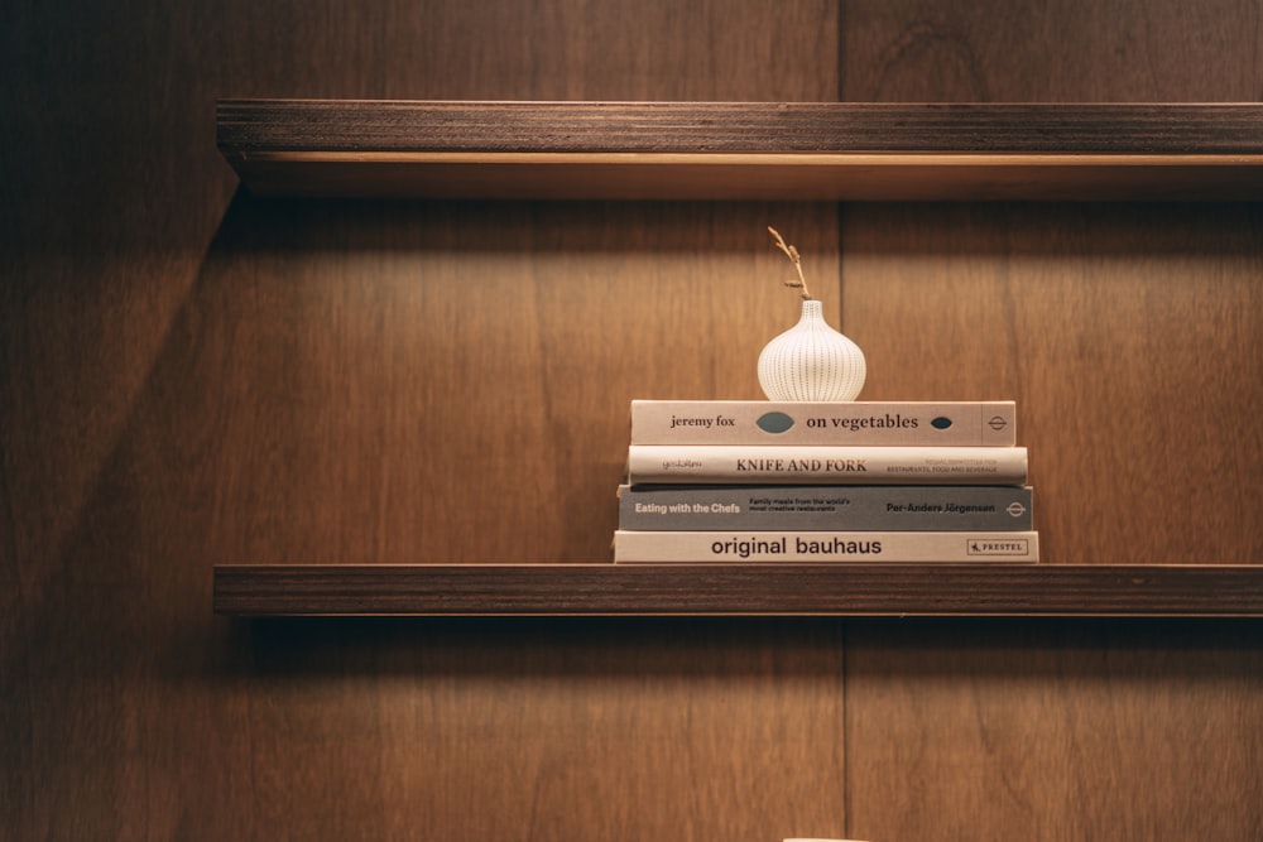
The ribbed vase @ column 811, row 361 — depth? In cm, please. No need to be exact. 124
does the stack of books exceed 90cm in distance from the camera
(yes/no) yes
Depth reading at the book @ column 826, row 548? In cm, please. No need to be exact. 120
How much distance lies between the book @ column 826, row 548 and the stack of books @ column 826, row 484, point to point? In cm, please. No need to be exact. 4
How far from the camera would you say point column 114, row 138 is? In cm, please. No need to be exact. 133
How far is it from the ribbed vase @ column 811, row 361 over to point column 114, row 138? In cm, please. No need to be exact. 54
